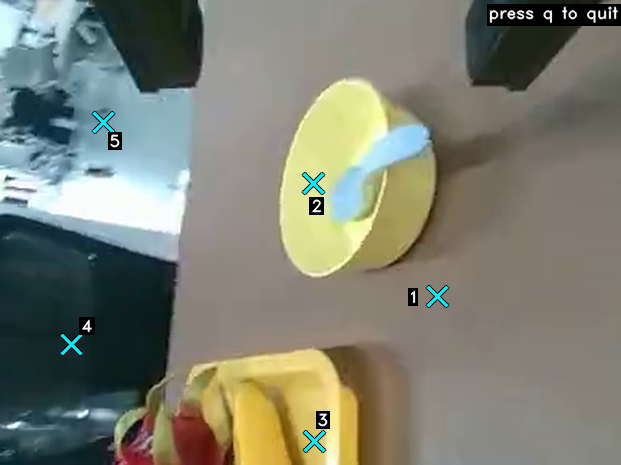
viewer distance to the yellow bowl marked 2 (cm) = 42.3
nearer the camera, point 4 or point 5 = point 4
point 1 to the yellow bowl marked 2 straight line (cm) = 12.4
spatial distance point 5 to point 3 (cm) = 545.0
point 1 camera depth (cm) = 34.6
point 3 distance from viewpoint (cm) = 42.0
